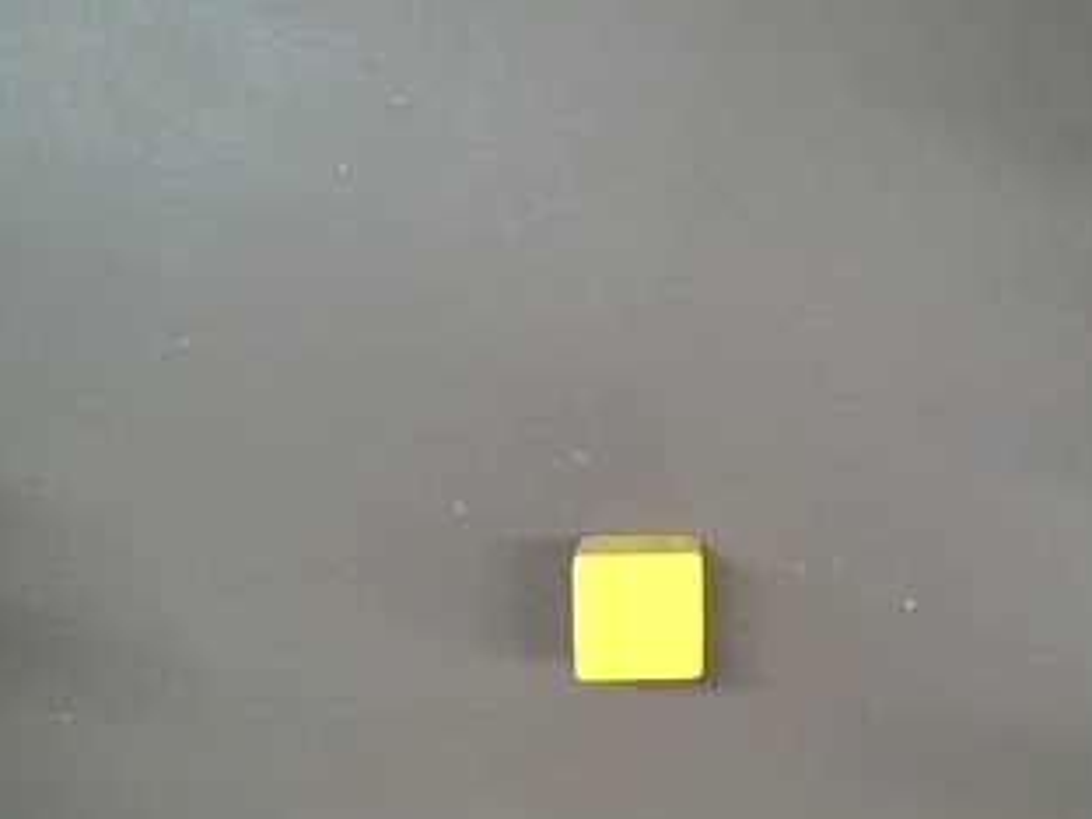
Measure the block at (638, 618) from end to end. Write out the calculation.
Actual span ≈ 5.7 cm
Endpoints: (638, 537), (638, 684)
Apparent span = 684 - 537 = 147 px
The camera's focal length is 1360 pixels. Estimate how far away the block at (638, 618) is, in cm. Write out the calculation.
Distance from the camera = focal length * actual span / apparent span = 1360 * 5.7 / 147 = 52.7 cm
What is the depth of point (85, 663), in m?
0.572
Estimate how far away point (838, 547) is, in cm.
56.6
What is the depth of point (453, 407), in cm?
55.6
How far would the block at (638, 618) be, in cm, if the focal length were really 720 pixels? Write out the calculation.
Distance from the camera = focal length * actual span / apparent span = 720 * 5.7 / 147 = 27.9 cm
